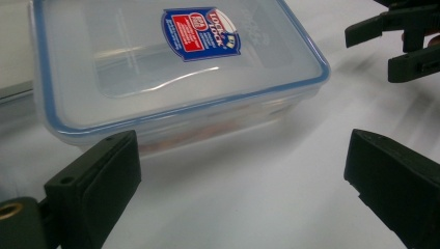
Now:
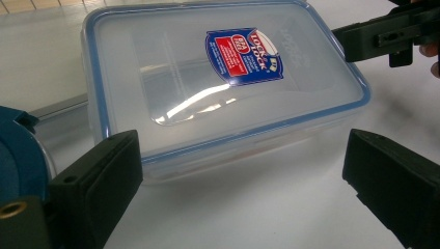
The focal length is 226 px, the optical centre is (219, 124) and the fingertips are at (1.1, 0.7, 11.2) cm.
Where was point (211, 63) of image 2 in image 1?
[166, 39]
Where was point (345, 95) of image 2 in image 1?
[303, 72]
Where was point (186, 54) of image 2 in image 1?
[141, 32]
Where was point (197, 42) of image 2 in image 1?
[153, 19]
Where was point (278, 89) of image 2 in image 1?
[235, 65]
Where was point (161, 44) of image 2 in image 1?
[115, 19]
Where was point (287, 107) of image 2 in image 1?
[246, 83]
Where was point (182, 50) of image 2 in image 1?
[137, 27]
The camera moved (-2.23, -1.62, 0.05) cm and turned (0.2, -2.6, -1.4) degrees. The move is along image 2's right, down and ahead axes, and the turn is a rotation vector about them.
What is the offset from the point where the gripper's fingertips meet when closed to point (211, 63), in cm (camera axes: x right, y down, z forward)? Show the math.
In image 1: (166, 39)
Lens distortion: small
With the camera's turn undone = (166, 39) rotated by (-0.2, 2.6, 1.4) degrees = (179, 40)
Parallax in x = 179 - 211 = -32 px
Pixels from centre = 179 - 219 = -40 px
Depth = (focal length × move right - pixels from centre × move ahead) / parallax = (226 × (-2.23) - (-40) × 0.05) / (-32) = (-503.98 - (-2)) / (-32) = -501.98 / (-32) = 15.7 cm
Right of the camera = (x - centre x) × depth / focal length = (211 - 219) × 15.7 / 226 = -0.6 cm
Down from the camera = (y - centre y) × depth / focal length = (63 - 124) × 15.7 / 226 = -4.2 cm
From the fingertips = (right, down, depth) - fingertips = (-0.6, -4.2, 15.7) - (1.1, 0.7, 11.2) = (-1.7, -4.9, 4.5) cm
Is that point where the fingertips would close? no
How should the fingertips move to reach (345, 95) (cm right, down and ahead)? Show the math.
In image 1: (303, 72)
Lens distortion: small
With the camera's turn undone = (303, 72) rotated by (-0.2, 2.6, 1.4) degrees = (316, 74)
Parallax in x = 316 - 345 = -29 px
Pixels from centre = 316 - 219 = 97 px
Depth = (focal length × move right - pixels from centre × move ahead) / parallax = (226 × (-2.23) - 97 × 0.05) / (-29) = (-503.98 - 4.85) / (-29) = -508.83 / (-29) = 17.5 cm
Right of the camera = (x - centre x) × depth / focal length = (345 - 219) × 17.5 / 226 = 9.8 cm
Down from the camera = (y - centre y) × depth / focal length = (95 - 124) × 17.5 / 226 = -2.2 cm
From the fingertips = (right, down, depth) - fingertips = (9.8, -2.2, 17.5) - (1.1, 0.7, 11.2) = (8.7, -2.9, 6.3) cm
Is that point where the fingertips would close? no
